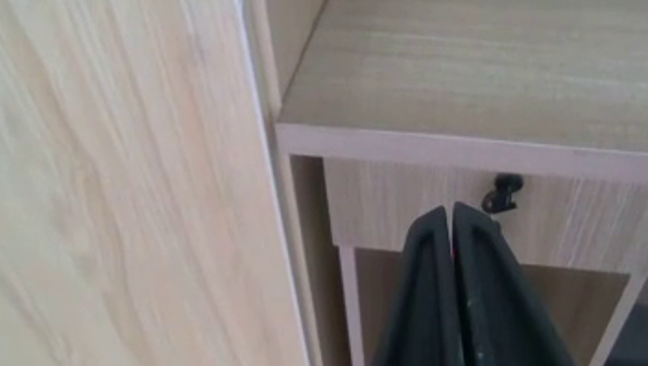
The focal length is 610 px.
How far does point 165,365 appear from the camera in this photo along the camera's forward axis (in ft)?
2.430

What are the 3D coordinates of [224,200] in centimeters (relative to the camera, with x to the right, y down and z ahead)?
(-8.4, 1.7, 53.0)

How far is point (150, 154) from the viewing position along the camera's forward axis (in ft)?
1.664

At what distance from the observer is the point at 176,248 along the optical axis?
585 millimetres

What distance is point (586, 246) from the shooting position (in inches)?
20.02

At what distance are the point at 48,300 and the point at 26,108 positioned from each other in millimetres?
270

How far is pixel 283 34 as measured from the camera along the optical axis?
1.548 ft

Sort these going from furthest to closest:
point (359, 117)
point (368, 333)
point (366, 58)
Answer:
point (368, 333)
point (366, 58)
point (359, 117)

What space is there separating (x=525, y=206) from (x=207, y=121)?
0.262 metres

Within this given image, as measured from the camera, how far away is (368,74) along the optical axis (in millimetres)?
504

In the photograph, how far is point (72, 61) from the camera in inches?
18.10

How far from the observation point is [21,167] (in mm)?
543

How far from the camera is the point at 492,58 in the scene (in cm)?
51.2

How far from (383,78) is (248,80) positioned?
0.115 meters

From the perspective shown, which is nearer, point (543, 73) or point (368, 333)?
point (543, 73)

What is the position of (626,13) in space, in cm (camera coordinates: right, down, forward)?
(28.1, -15.6, 55.2)

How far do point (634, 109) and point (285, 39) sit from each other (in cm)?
27.4

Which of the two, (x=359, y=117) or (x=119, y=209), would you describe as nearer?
(x=359, y=117)

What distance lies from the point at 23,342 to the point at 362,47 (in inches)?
21.76

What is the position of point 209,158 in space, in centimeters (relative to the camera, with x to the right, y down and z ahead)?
(-9.0, -1.8, 50.0)

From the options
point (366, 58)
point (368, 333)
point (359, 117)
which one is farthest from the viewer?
point (368, 333)

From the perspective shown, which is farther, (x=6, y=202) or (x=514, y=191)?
(x=6, y=202)

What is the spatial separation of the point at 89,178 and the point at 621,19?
0.493 metres
